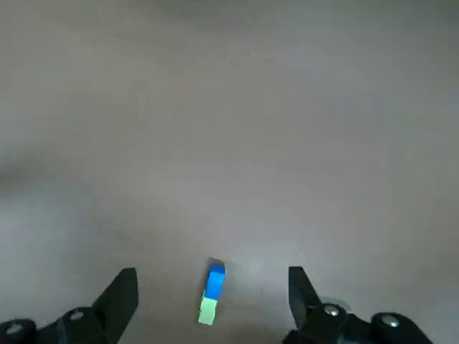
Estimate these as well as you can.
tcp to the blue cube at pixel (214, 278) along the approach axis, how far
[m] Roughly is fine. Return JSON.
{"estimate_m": 0.20}

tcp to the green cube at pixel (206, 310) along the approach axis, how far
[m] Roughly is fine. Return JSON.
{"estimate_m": 0.21}

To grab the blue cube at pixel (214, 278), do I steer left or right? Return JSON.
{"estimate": "left"}

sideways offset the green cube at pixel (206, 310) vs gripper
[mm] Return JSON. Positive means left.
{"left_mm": 25}

